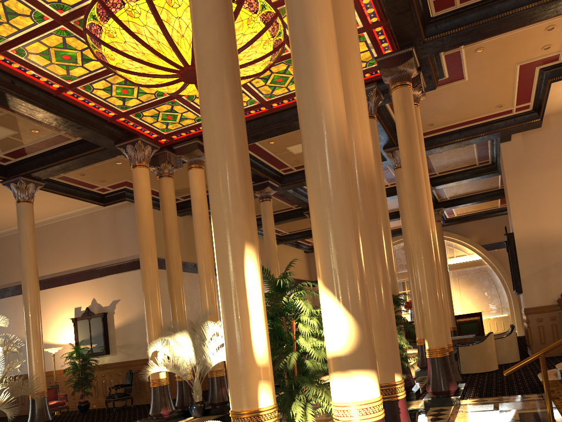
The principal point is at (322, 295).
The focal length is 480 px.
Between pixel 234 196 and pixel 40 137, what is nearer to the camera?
pixel 234 196

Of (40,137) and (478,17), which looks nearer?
(478,17)

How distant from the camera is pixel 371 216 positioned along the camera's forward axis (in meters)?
4.12

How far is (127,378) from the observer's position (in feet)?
45.0

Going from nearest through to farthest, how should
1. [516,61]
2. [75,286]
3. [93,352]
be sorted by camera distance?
[516,61] < [93,352] < [75,286]

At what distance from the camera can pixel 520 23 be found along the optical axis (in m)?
7.65

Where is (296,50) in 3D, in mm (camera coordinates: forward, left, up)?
(3478, 189, 1786)

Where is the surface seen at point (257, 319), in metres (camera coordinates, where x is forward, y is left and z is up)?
(3.60, 0.46, -0.18)

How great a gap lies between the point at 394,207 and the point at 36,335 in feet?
46.2

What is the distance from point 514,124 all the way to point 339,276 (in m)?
10.8

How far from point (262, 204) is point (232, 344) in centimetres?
1061

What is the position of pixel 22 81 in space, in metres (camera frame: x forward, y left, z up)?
(7.85, 4.92, 3.53)

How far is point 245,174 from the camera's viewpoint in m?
3.71

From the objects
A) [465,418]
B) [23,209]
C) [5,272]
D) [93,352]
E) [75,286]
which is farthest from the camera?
[5,272]

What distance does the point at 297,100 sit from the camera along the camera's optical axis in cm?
352

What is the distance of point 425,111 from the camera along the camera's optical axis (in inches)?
438

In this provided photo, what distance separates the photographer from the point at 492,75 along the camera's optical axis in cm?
984

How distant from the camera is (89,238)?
1508 centimetres

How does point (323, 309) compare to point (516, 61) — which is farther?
point (516, 61)

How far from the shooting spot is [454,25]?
768 centimetres

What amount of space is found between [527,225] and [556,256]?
1136 millimetres

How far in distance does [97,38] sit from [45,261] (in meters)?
11.0

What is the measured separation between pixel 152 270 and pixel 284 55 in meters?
4.84
